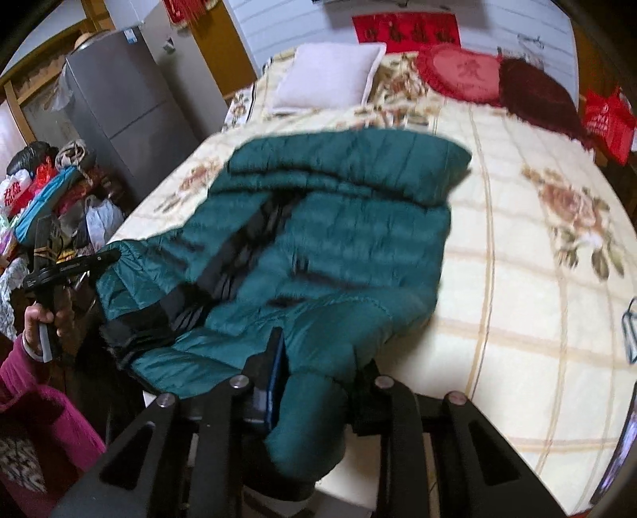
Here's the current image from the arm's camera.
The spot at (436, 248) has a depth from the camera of 9 inches.
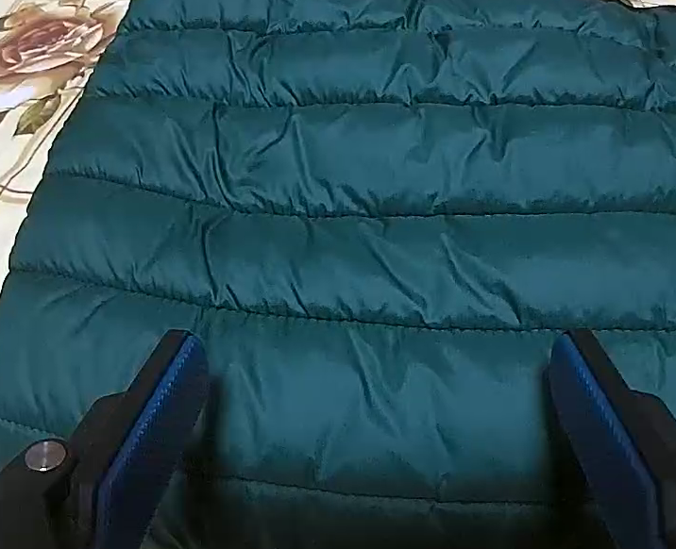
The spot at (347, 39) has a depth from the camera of 8 inches.
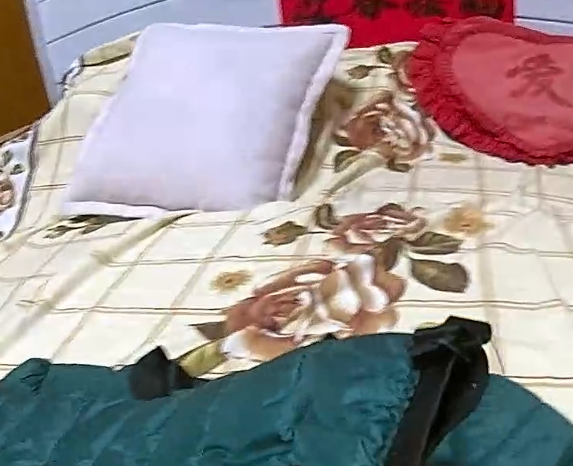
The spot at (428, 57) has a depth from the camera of 36 inches.
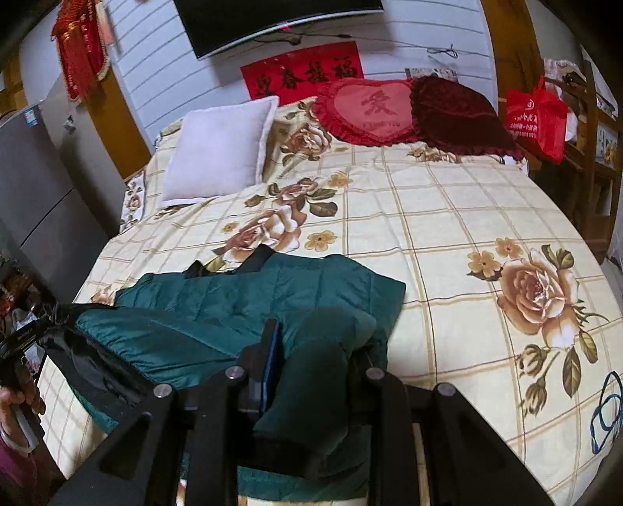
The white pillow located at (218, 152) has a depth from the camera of 26 inches.
